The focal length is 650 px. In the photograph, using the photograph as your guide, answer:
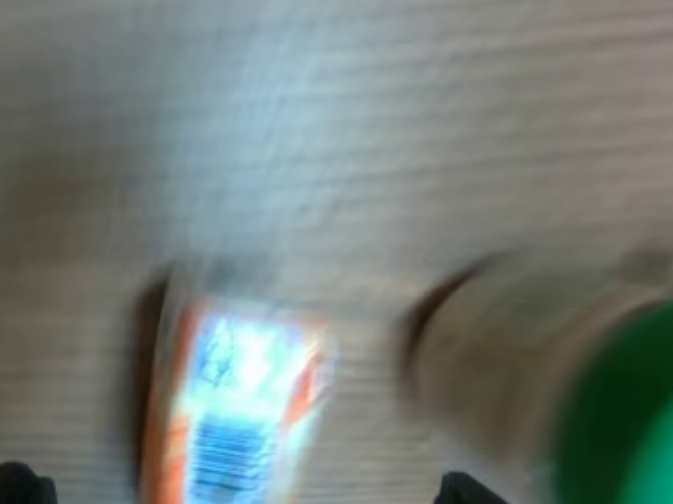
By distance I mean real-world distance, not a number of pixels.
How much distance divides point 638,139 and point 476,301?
0.244ft

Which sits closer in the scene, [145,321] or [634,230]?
[145,321]

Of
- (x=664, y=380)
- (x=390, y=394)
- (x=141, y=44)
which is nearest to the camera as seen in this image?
(x=664, y=380)

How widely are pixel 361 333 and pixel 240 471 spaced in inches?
2.73

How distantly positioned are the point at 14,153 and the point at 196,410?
82mm

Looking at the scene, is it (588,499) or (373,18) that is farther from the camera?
(373,18)

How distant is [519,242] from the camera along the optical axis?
192 millimetres

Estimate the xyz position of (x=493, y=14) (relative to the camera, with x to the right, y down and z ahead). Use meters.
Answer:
(0.041, -0.064, 0.183)

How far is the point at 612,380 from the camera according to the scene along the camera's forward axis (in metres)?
0.115

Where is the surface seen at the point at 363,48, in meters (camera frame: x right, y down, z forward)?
(0.006, -0.053, 0.173)

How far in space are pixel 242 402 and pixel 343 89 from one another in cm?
9.2

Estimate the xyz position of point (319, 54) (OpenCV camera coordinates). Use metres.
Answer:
(-0.005, -0.051, 0.170)

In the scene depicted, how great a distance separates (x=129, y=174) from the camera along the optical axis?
157 millimetres

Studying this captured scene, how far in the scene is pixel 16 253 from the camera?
150 millimetres

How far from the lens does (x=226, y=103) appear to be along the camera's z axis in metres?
0.163

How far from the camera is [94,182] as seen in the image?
15.4 centimetres

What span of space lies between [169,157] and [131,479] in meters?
0.086

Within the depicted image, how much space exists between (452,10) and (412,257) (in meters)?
0.067

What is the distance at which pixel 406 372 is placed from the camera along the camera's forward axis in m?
0.185

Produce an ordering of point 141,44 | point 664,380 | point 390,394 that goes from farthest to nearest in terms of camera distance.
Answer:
point 390,394 > point 141,44 > point 664,380

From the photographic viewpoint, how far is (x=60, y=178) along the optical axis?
0.152m

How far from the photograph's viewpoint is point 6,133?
14.7cm

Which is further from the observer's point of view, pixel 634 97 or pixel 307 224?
pixel 634 97
